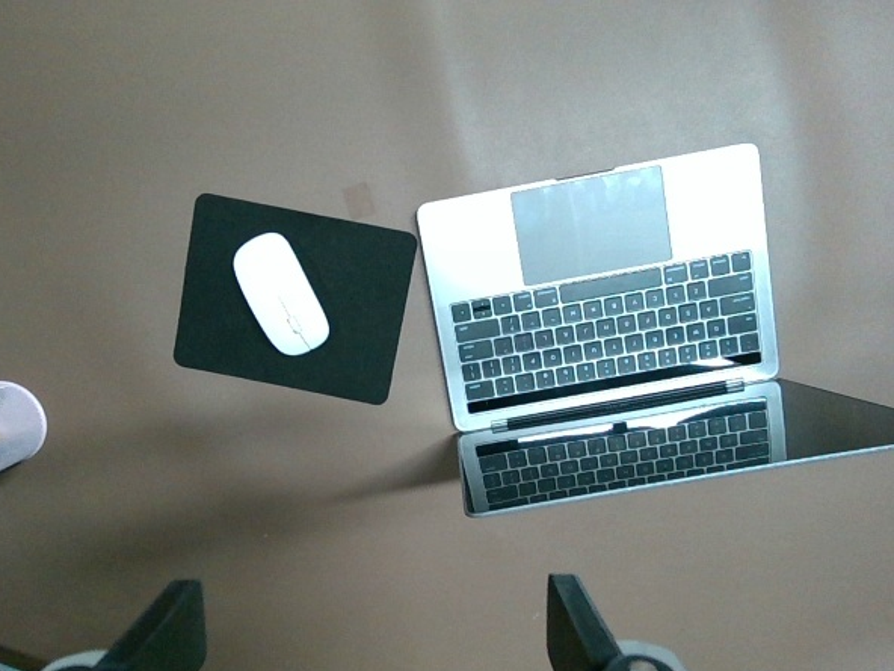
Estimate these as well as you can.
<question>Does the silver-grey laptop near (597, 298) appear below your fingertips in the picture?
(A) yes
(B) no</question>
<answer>(B) no</answer>
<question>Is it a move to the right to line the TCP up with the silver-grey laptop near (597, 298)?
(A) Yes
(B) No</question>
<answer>(A) Yes</answer>
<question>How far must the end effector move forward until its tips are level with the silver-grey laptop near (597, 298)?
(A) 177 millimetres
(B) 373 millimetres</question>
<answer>(B) 373 millimetres</answer>
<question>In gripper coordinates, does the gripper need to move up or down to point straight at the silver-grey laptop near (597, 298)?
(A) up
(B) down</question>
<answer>(A) up</answer>
